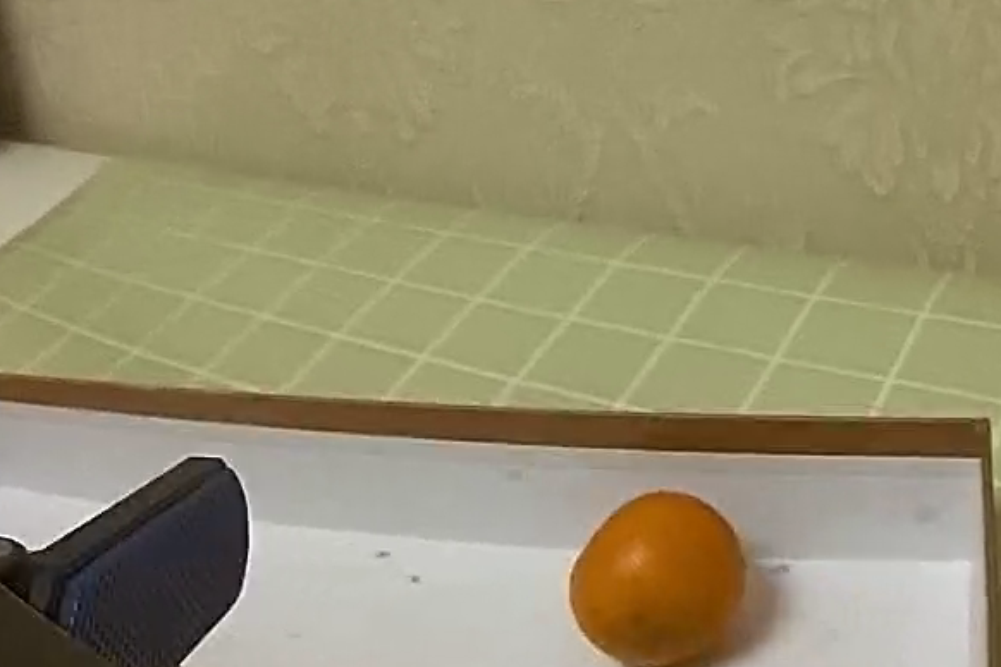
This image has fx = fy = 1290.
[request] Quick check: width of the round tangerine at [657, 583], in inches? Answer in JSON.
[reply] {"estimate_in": 1.5}
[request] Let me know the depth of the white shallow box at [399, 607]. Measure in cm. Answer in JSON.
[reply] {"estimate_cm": 31.4}
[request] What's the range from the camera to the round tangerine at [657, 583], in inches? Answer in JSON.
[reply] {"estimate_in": 10.7}
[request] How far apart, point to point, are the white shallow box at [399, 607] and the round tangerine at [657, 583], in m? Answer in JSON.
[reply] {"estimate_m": 0.082}
